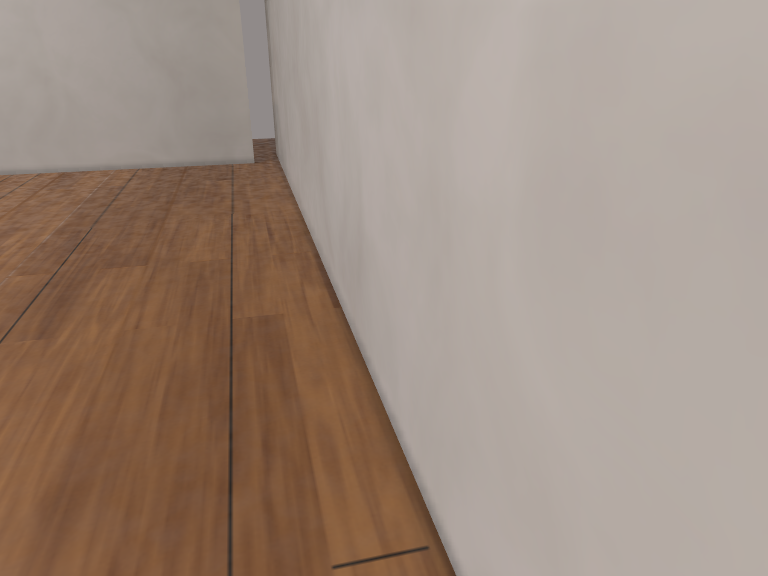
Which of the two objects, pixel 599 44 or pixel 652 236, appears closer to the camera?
pixel 652 236

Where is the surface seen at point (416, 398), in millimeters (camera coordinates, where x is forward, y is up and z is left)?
(818, -162, -48)

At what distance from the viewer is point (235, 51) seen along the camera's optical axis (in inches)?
122.88

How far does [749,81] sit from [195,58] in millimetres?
3307

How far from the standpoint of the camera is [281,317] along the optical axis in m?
1.41

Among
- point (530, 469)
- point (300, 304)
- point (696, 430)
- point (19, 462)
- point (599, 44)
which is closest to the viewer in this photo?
point (696, 430)

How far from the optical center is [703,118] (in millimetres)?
262

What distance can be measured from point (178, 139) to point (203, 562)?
2.93 m

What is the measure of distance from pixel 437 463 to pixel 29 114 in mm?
3209

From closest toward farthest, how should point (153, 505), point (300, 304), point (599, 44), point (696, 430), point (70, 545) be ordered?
point (696, 430) → point (599, 44) → point (70, 545) → point (153, 505) → point (300, 304)

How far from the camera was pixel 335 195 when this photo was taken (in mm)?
1380

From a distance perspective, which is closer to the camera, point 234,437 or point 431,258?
point 431,258

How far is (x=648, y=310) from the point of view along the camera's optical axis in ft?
1.02

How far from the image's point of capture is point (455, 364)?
25.07 inches

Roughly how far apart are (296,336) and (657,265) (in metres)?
1.08

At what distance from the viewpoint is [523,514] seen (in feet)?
1.64

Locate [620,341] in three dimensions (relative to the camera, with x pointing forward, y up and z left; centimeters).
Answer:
(33.9, -3.2, -14.3)

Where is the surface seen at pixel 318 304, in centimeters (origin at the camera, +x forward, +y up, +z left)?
(148.1, -4.4, 17.3)

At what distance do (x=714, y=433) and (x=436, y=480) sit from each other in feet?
1.73

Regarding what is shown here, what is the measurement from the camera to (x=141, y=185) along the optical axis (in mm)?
2818

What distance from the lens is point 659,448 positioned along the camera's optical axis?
315 mm

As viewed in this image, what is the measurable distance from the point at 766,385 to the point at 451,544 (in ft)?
1.85

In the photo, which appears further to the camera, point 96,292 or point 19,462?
point 96,292
